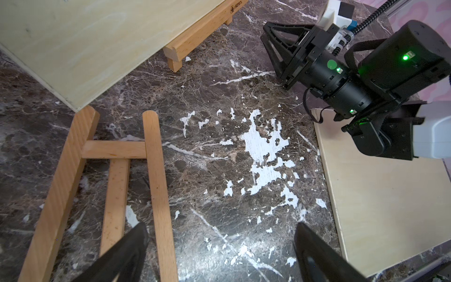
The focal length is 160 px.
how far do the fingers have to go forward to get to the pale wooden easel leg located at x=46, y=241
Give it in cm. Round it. ~3 cm
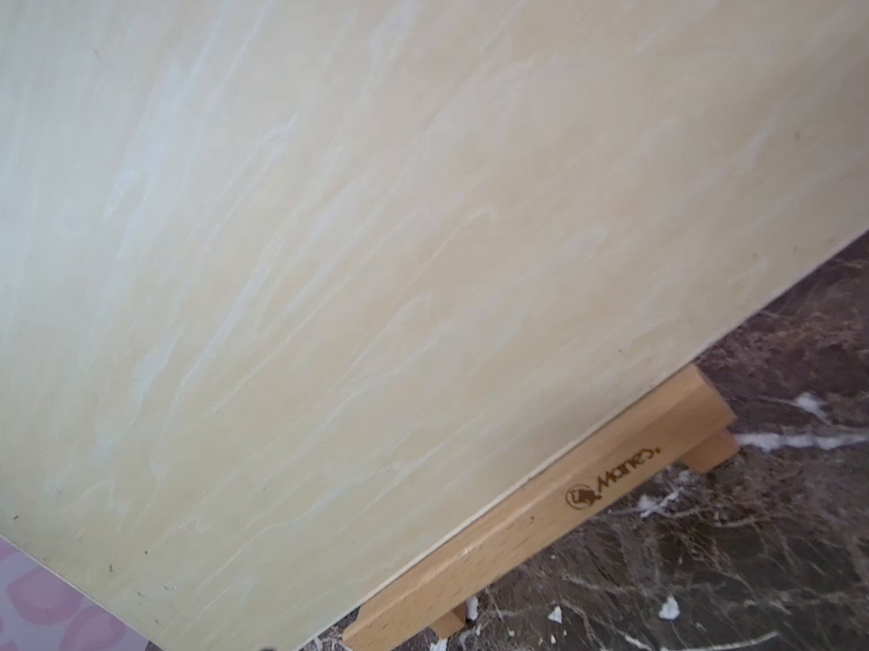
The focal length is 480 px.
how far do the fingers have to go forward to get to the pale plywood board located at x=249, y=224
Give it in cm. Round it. ~10 cm
